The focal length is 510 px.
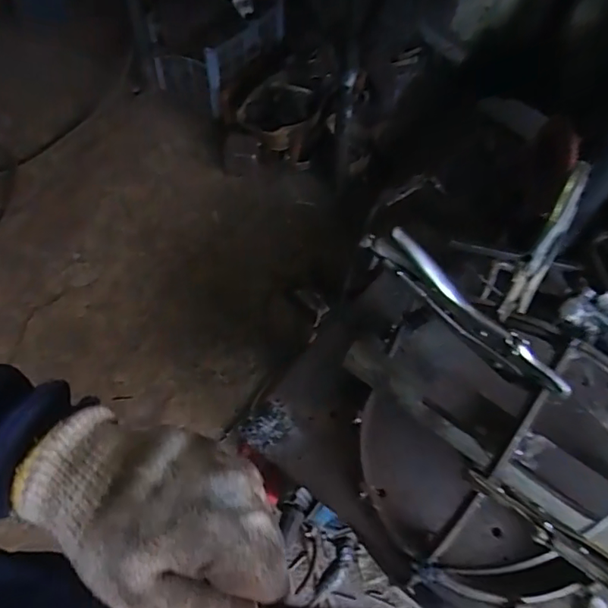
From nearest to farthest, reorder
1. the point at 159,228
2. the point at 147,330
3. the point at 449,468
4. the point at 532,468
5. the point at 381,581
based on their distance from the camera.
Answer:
the point at 532,468 < the point at 449,468 < the point at 381,581 < the point at 147,330 < the point at 159,228

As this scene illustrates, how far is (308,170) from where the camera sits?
1769 mm

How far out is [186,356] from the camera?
1418 millimetres

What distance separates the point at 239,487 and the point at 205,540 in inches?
1.37

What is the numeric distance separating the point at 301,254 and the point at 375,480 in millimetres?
1209

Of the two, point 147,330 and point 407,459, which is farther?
point 147,330

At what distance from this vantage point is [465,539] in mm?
428

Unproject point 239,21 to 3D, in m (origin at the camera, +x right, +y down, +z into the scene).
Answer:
(-0.264, -1.162, 2.091)

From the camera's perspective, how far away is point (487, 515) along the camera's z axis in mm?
432

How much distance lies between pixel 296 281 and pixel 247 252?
0.195 m

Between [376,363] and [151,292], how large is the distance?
1.184 m

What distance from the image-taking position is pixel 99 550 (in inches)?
9.59

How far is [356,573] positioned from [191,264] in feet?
3.169

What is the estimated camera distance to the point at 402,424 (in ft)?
1.504

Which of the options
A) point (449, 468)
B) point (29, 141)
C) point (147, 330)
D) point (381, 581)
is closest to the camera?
point (449, 468)

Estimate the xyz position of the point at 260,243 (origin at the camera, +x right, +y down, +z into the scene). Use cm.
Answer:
(-14.0, -19.4, 163.7)

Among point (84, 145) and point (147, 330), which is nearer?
point (147, 330)

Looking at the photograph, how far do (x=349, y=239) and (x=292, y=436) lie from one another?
1207mm

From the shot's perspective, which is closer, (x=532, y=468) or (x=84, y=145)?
(x=532, y=468)

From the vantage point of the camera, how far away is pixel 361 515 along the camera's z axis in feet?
1.403

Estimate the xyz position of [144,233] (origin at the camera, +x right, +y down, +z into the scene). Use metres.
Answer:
(-0.509, -0.224, 1.623)

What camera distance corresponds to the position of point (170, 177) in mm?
1737

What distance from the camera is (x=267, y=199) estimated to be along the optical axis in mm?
1716
